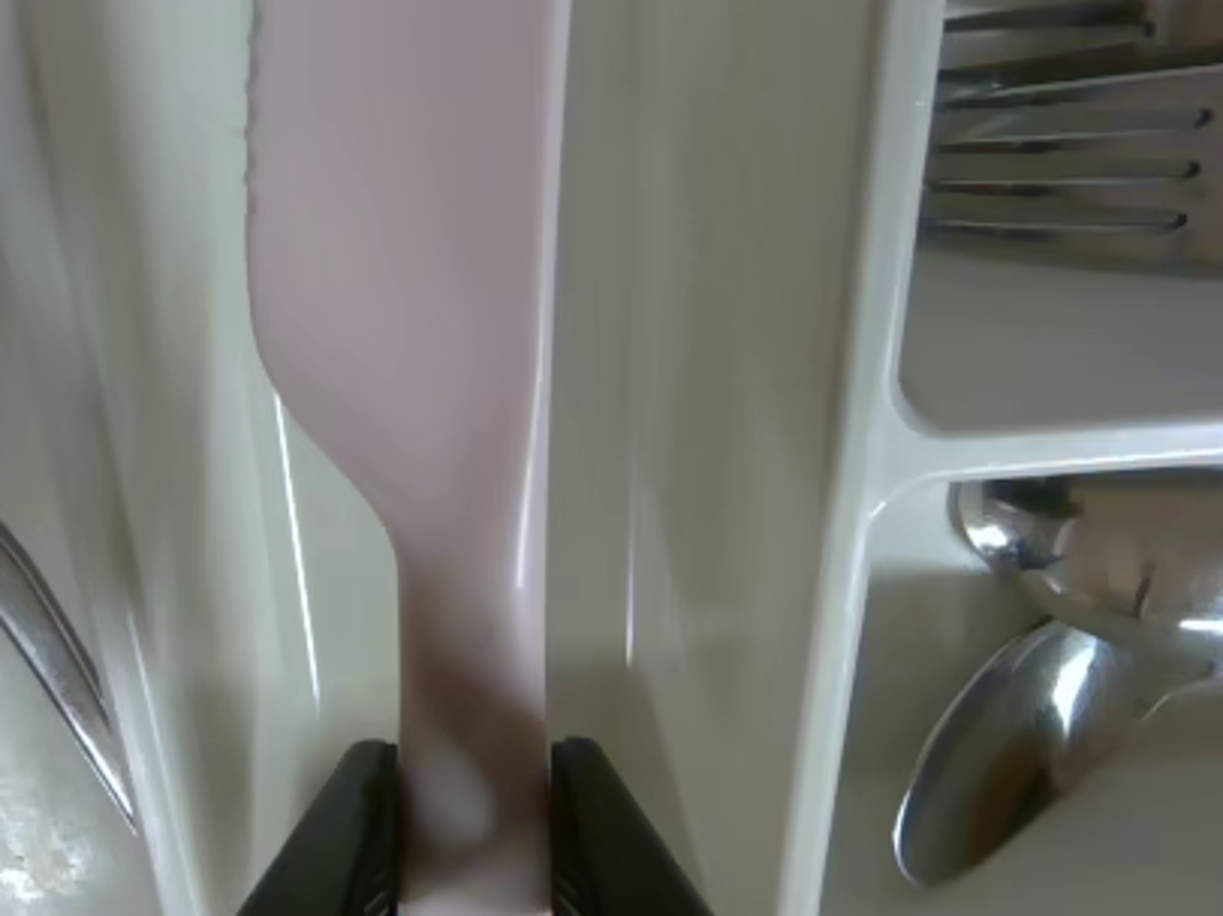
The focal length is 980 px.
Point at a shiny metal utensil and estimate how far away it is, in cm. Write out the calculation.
Position in the image: (1221, 170)
Opposite edges: (1176, 74), (1187, 269)
Size in pixels = sqrt((1187 - 1176)^2 + (269 - 74)^2) = 195 px
Actual size: about 2.6 cm
Depth = focal length * actual size / size in pixels = 980 * 2.6 / 195 = 13.1 cm
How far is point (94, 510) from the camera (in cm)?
15.0
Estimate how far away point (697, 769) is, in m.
0.157
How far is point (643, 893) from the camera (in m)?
0.064
